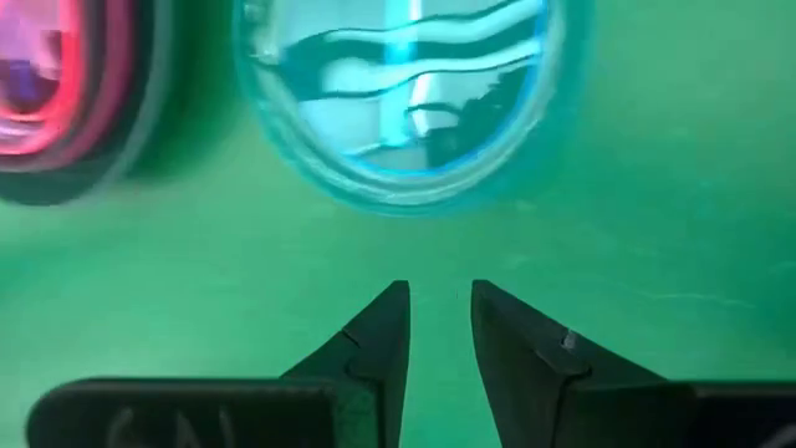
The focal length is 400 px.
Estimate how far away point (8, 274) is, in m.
0.34
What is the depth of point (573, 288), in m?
0.19
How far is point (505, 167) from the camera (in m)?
0.18
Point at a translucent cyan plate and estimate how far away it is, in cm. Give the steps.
Location: (404, 87)
Opposite edges: (259, 106), (554, 106)
Size in pixels = 554 - 259 = 295 px
Physical size ≈ 14.9 cm
Distance from the camera = focal length · physical size / size in pixels = 400 · 14.9 / 295 = 20.2 cm
